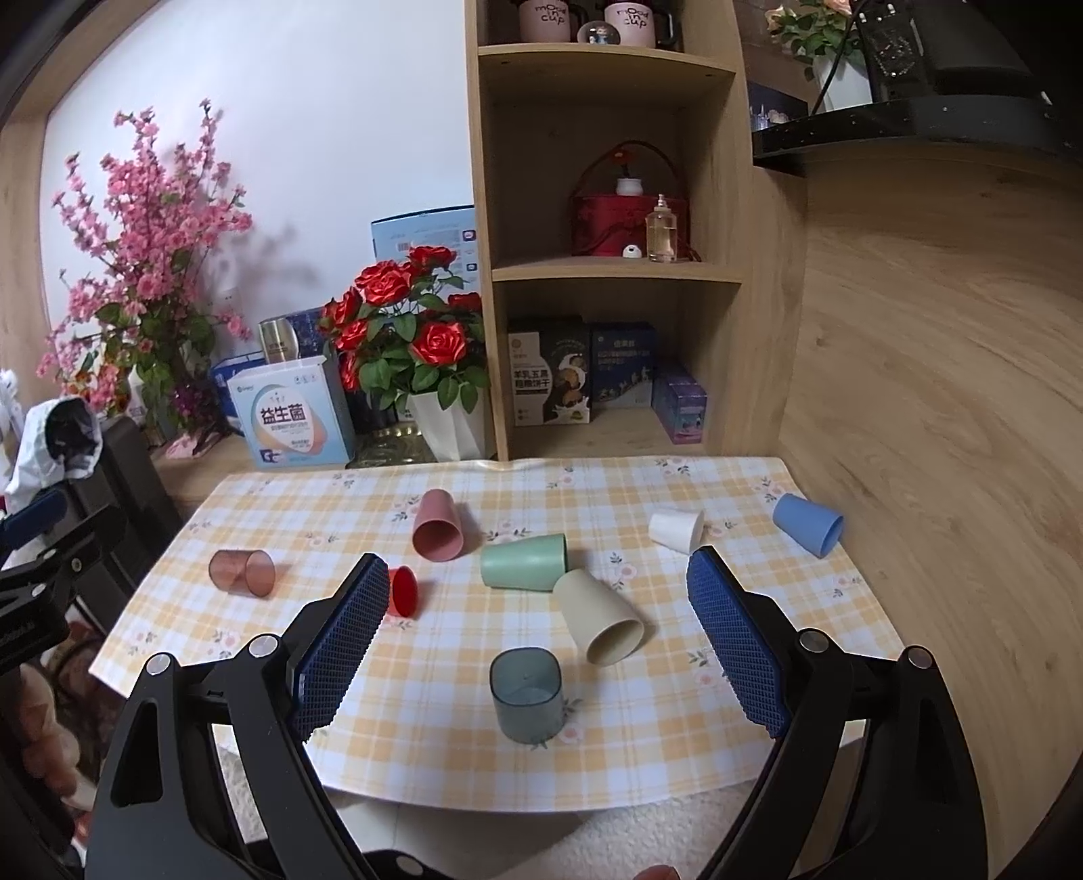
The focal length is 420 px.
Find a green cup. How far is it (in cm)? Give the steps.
Location: (524, 562)
Opposite edges: (521, 539), (527, 591)
Apparent size = sqrt((527 - 521)^2 + (591 - 539)^2) = 52 px
Real size ≈ 6.6 cm
Distance = focal length * real size / apparent size = 420 * 6.6 / 52 = 53.3 cm
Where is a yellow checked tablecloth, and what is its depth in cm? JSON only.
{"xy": [440, 744], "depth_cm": 33.6}
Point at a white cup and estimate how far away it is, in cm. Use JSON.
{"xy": [677, 529], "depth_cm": 53.6}
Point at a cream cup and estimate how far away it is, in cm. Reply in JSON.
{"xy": [602, 620], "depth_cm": 39.6}
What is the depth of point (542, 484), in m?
0.721
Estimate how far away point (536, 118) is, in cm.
71.7
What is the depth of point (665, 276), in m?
0.596
